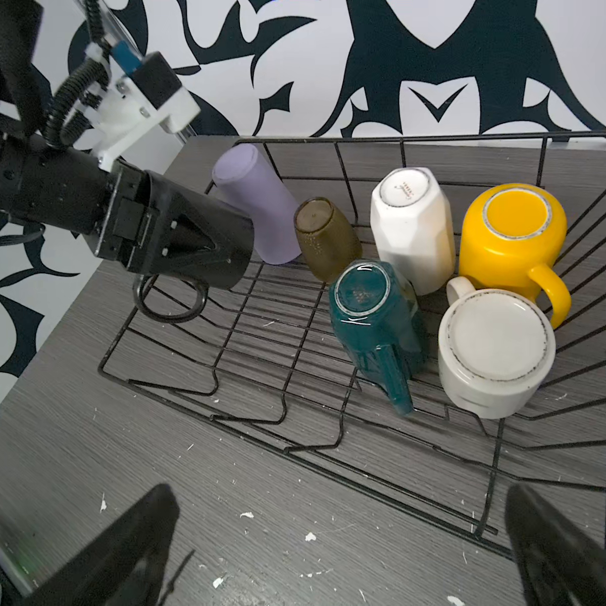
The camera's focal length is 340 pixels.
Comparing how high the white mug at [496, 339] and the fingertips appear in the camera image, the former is higher.
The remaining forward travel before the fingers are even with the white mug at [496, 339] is 15.5 centimetres.
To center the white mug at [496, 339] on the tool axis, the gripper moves 12.0 centimetres right and 4.9 centimetres down.
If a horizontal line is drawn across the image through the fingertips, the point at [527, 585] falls below it.
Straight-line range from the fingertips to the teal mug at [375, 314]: 17.5 centimetres.
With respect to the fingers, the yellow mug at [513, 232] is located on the right.
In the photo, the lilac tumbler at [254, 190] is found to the left of the gripper.
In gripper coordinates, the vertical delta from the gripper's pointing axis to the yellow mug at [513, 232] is 1.4 centimetres up.
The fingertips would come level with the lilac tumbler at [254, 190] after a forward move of 34.2 centimetres.
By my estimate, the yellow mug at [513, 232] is 27.2 centimetres from the camera.
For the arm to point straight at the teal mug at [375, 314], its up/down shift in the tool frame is 3.6 centimetres down.
